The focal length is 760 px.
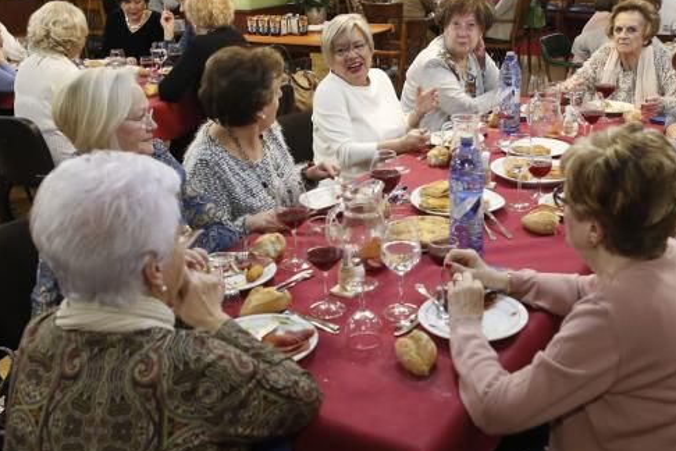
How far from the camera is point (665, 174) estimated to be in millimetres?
1425

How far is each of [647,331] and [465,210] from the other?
0.82m

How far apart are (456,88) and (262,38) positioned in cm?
389

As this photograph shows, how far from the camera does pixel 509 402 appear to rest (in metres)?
1.45

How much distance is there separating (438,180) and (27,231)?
1.42 m

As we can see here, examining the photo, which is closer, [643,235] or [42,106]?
[643,235]

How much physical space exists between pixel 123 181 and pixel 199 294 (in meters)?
0.32

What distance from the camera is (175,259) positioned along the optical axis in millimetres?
1483

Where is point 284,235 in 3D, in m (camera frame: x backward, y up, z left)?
(-2.39, -0.03, 0.16)

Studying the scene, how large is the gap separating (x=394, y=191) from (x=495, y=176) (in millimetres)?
528

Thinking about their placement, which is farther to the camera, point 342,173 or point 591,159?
point 342,173

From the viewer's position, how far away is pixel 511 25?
943 centimetres

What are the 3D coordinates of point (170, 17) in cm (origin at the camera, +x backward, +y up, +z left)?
(-653, 173, 138)

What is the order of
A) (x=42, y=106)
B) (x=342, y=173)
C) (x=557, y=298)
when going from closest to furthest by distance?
1. (x=557, y=298)
2. (x=342, y=173)
3. (x=42, y=106)

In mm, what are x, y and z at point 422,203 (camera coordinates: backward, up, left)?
(-2554, 72, -289)

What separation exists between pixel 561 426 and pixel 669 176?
0.57 meters

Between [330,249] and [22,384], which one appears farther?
[330,249]

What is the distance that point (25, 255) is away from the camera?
2251mm

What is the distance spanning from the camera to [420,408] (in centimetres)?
153

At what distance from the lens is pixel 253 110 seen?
2591mm

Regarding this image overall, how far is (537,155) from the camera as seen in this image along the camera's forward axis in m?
2.94

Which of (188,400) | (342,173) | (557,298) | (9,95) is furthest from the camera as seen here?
(9,95)

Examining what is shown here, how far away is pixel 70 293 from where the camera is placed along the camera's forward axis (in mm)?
1342
